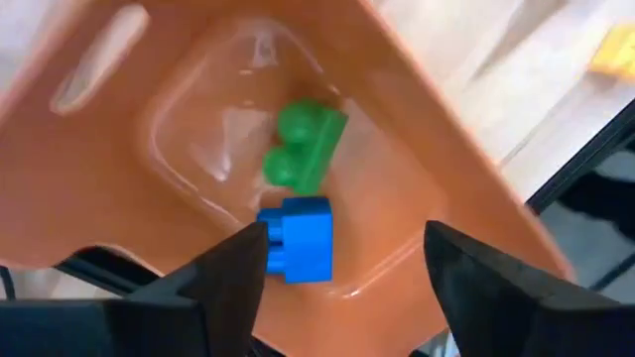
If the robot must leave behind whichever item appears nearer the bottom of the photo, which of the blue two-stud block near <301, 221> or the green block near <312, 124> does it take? the green block
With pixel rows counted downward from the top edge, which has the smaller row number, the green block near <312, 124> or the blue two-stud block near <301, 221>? the green block
